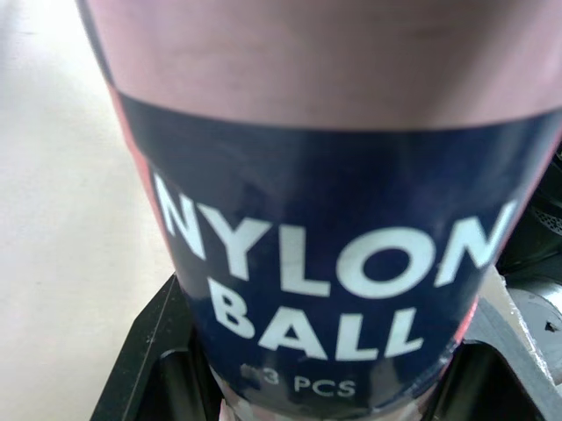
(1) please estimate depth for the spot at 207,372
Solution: 6.6 centimeters
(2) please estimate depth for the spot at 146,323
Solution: 6.5 centimeters
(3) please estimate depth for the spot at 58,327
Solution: 12.4 centimeters
